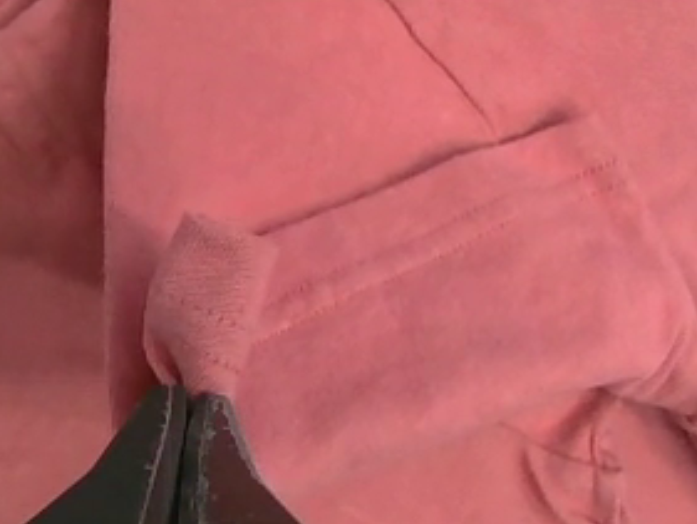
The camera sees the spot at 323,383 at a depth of 23.6 cm.
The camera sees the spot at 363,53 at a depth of 24.1 cm.
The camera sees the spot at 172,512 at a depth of 9.5 cm.
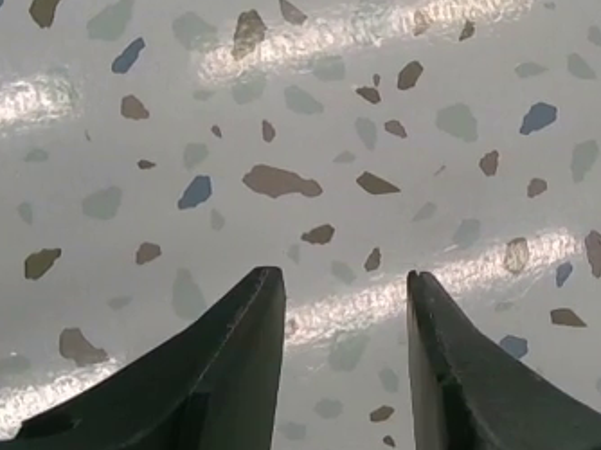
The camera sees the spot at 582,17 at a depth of 29.2 cm.
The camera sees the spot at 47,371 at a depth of 27.9 cm.
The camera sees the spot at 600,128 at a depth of 29.8 cm.
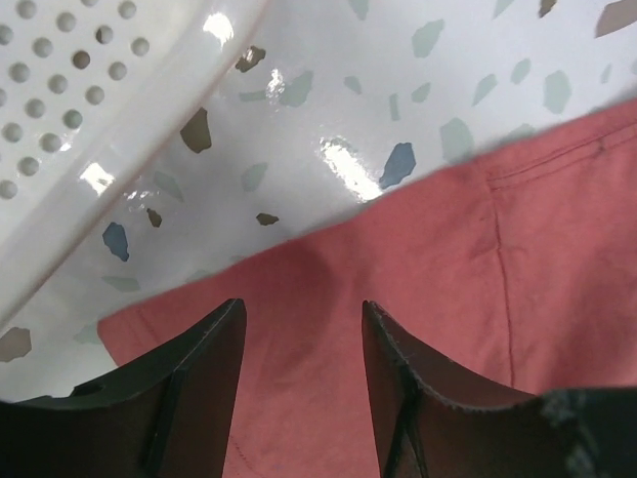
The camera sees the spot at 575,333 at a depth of 20.2 cm.
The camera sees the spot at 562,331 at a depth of 20.0 cm.
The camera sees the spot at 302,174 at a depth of 16.5 cm.
